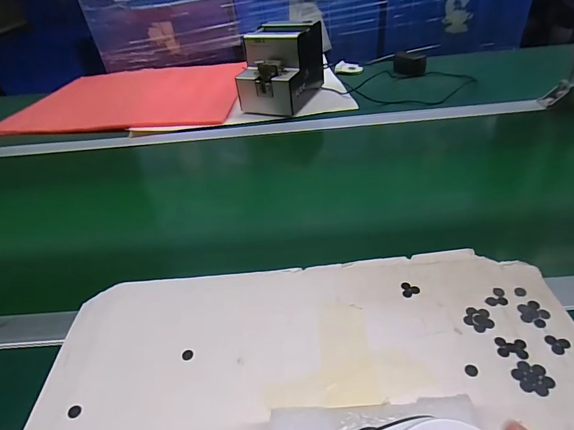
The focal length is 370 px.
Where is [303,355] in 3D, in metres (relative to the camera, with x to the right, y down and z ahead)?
(0.016, 0.132, 0.352)

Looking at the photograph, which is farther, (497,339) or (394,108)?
(394,108)

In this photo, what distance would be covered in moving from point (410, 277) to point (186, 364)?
24.7 cm

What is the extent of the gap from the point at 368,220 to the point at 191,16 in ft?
2.713

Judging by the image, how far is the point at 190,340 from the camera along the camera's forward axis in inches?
14.65

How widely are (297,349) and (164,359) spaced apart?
0.419 feet

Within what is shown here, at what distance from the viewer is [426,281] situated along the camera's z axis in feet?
1.318

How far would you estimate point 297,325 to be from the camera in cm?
37.6

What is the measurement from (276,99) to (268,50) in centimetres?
11.3

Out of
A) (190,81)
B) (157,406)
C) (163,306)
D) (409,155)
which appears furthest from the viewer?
(409,155)

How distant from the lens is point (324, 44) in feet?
3.586

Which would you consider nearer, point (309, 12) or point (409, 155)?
point (309, 12)

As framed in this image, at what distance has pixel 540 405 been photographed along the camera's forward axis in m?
0.298

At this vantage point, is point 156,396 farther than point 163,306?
No

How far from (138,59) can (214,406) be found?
1064mm

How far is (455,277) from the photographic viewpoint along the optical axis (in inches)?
15.74

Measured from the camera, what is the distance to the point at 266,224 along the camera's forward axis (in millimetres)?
1359

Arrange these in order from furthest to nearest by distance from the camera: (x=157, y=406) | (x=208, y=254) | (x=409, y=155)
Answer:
(x=208, y=254)
(x=409, y=155)
(x=157, y=406)

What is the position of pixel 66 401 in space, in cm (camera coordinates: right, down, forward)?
(-19.6, 16.6, 33.4)

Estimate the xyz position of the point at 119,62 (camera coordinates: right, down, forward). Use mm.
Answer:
(-493, -448, 1102)

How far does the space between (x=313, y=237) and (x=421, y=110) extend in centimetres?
68.5

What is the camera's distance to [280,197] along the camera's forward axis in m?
1.333

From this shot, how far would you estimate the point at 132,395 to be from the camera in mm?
335
